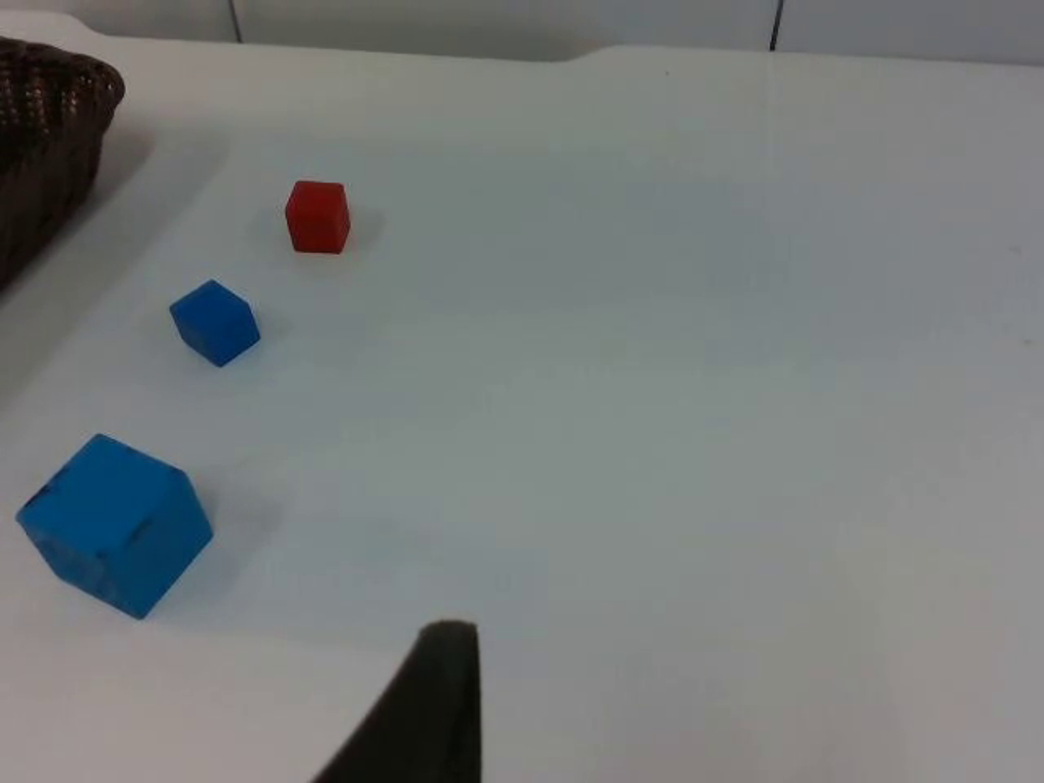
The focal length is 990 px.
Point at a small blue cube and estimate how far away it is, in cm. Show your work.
Position in the image: (216, 320)
Edges: (194, 290), (238, 354)
Size in the image = √((238 - 194)² + (354 - 290)²) = 78 px
Physical size ≈ 4.0 cm
Distance = focal length · physical size / size in the image = 990 · 4.0 / 78 = 50.8 cm
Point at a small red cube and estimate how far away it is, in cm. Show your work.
Position in the image: (318, 216)
Edges: (318, 181), (318, 253)
Size in the image = 253 - 181 = 72 px
Physical size ≈ 4.1 cm
Distance = focal length · physical size / size in the image = 990 · 4.1 / 72 = 56.4 cm
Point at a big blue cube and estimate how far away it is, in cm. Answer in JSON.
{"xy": [116, 522], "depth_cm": 40.8}
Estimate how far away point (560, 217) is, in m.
0.61
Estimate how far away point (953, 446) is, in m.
0.49
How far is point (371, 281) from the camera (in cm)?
57.5
